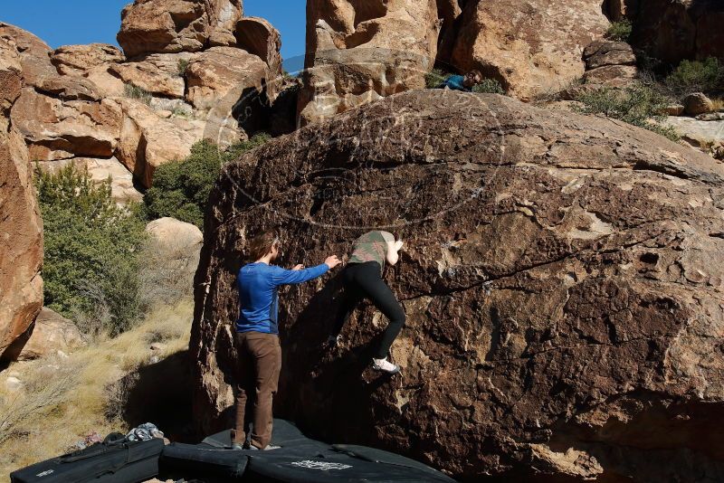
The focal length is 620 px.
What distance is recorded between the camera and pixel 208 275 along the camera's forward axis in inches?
229

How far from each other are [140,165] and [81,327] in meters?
10.9

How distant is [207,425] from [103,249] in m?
7.47

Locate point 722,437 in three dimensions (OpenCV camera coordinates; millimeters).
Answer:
(1722, 936, 2980)

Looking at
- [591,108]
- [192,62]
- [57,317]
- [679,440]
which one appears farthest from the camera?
[192,62]

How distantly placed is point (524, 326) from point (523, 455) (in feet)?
2.25

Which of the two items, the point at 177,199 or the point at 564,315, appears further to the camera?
the point at 177,199

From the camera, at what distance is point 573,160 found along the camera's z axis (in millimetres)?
3918

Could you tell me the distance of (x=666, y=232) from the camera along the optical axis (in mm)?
3420

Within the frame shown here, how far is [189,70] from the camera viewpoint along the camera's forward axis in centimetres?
2286

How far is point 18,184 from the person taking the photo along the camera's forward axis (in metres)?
7.50

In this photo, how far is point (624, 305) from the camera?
3.21 metres

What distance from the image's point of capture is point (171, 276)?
39.7ft

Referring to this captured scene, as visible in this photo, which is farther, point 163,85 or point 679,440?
point 163,85

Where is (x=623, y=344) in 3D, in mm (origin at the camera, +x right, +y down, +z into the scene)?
(1312, 516, 3135)

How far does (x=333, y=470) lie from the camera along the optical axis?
10.5 ft

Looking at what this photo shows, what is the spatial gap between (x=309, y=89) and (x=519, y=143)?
1352 cm

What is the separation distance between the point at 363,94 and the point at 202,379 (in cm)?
1097

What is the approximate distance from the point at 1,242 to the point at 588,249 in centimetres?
669

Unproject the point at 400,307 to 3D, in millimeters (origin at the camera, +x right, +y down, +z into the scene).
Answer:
(234, 404, 3791)

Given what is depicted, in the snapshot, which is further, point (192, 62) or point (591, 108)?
point (192, 62)

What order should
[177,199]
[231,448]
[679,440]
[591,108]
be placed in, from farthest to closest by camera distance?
[177,199]
[591,108]
[231,448]
[679,440]

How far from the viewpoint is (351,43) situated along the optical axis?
55.9ft
